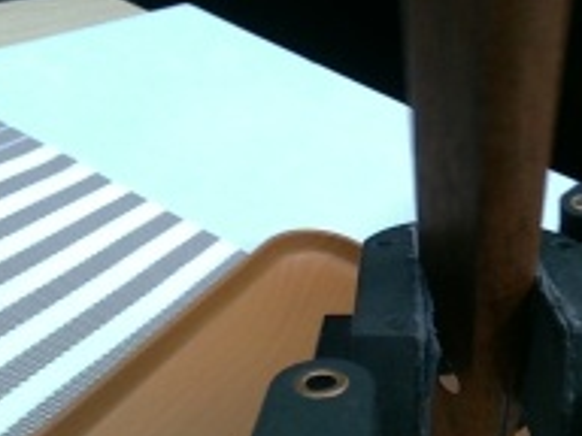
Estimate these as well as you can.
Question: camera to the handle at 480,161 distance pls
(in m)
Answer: 0.073

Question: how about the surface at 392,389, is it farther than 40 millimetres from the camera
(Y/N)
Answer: Y

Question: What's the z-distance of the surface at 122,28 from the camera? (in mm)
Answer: 523

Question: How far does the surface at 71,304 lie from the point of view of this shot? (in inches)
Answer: 11.3

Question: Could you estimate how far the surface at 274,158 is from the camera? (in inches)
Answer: 16.3

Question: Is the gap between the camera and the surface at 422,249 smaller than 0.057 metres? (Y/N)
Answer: N

